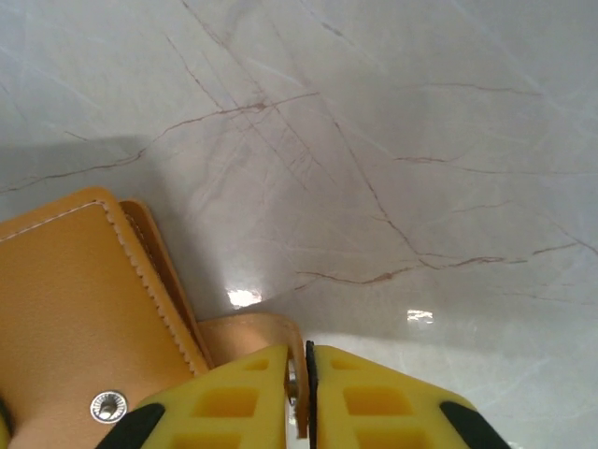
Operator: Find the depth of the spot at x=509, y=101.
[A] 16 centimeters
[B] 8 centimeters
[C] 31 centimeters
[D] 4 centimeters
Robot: B
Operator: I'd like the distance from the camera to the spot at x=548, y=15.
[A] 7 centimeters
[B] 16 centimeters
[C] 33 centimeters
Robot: A
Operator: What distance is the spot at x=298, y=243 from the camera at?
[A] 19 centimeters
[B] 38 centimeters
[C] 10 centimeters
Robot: C
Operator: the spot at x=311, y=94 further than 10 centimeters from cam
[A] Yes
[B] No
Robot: B
